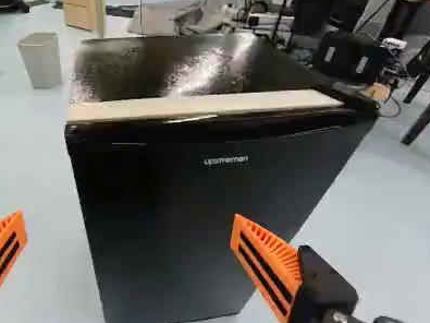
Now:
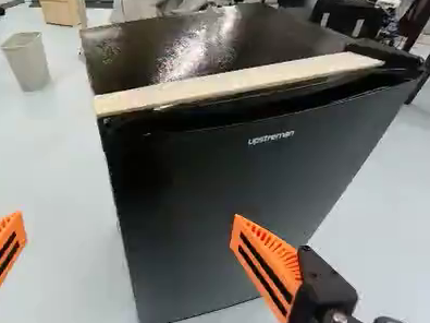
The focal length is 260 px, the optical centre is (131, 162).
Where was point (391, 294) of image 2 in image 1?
out of view
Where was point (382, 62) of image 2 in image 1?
[341, 103]
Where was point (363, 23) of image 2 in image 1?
[367, 61]
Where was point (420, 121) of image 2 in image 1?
[416, 162]
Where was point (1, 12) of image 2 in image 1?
[25, 10]
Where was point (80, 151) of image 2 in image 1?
hidden
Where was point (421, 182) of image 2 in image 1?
[409, 224]
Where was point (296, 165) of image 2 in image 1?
[255, 189]
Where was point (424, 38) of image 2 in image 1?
out of view
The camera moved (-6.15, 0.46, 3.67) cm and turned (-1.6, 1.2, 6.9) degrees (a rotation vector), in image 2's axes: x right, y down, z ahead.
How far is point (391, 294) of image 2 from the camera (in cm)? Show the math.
Match in image 1: out of view, so can't triangulate
Depth by eye ≈ 88.0 cm
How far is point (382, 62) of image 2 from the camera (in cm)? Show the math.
Match in image 1: (341, 103)
Lens distortion: too large to triangulate
Depth by eye ≈ 38.5 cm
